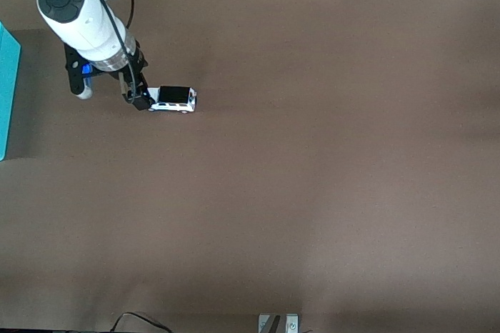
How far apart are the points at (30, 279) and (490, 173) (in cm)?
103.4
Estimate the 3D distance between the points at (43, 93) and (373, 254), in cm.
85.9
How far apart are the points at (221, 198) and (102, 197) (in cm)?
26.7
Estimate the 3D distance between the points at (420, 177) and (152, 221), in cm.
60.8
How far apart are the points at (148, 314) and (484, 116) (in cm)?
87.1
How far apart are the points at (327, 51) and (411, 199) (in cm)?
40.8
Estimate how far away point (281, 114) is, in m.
1.105
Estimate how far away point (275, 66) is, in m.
1.146
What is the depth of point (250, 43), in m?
1.168
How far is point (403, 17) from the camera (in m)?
1.189
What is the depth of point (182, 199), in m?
1.042
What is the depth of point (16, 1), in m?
1.205
